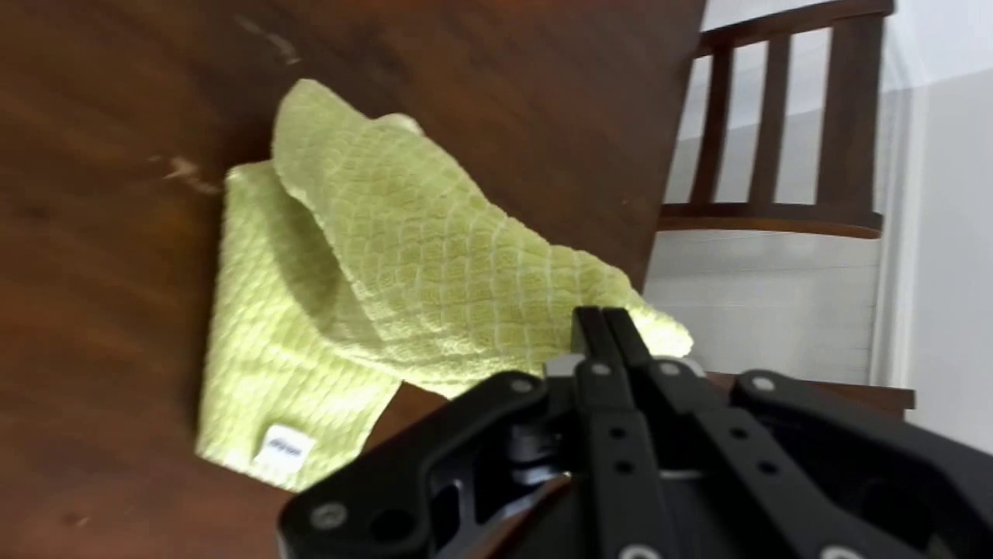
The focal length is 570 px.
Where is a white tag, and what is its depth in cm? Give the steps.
Position in the image: (288, 445)
Edge pixels: (263, 440), (305, 458)
Apparent size = √((305 - 263)² + (458 - 440)²) = 46 px
Real size ≈ 3.1 cm
Distance from the camera = focal length × real size / apparent size = 570 × 3.1 / 46 = 38.4 cm
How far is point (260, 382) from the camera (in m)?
0.370
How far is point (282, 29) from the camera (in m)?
0.414
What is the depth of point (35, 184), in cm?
31.5
